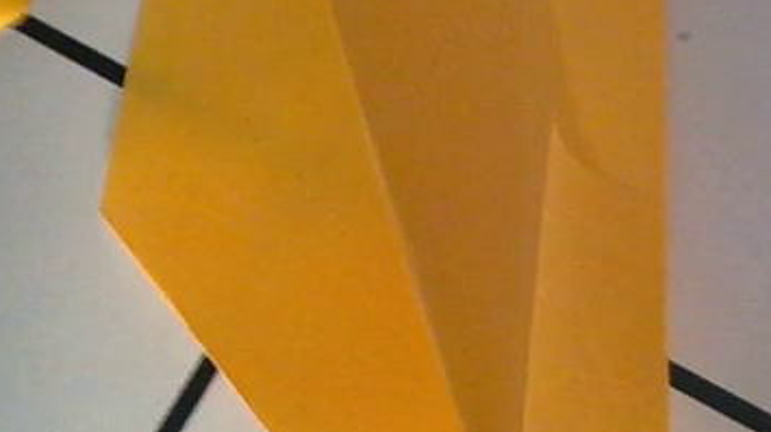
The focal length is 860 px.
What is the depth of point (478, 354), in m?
0.138
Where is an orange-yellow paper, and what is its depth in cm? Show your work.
Location: (385, 179)
Opposite edges: (119, 121), (660, 117)
Apparent size = sqrt((660 - 119)**2 + (121 - 117)**2) = 541 px
Actual size ~ 9.8 cm
Distance = focal length * actual size / apparent size = 860 * 9.8 / 541 = 15.6 cm
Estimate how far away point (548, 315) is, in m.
0.141
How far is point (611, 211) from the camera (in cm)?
14.7
